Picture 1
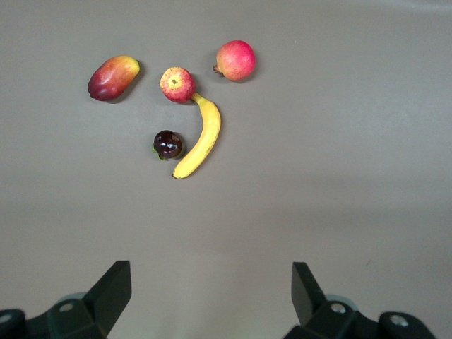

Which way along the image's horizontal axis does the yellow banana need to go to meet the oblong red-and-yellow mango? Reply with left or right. left
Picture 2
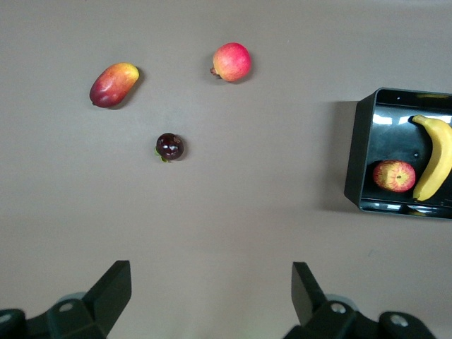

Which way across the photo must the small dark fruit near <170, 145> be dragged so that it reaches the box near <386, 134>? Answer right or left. right
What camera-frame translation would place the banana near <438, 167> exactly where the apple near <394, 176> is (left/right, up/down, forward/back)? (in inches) left by 4.3, down by 0.7 and back by 0.9
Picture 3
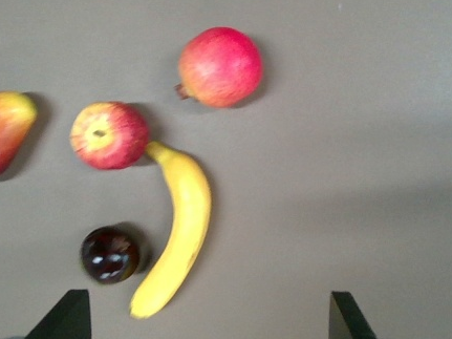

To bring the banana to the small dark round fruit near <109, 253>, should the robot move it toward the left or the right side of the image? left
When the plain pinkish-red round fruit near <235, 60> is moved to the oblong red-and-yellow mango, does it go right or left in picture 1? left
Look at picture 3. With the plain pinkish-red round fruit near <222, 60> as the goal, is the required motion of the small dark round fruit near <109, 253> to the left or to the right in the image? right
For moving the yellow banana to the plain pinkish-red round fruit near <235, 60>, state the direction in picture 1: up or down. up
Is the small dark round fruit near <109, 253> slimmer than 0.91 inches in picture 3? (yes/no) no
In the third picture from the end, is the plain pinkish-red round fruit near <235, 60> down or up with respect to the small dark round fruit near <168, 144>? up
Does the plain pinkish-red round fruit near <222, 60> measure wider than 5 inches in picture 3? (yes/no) no
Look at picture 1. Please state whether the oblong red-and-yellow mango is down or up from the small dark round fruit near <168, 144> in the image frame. up
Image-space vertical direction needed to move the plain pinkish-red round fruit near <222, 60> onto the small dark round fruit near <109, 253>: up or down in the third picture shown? down
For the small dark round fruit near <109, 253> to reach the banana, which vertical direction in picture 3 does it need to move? up
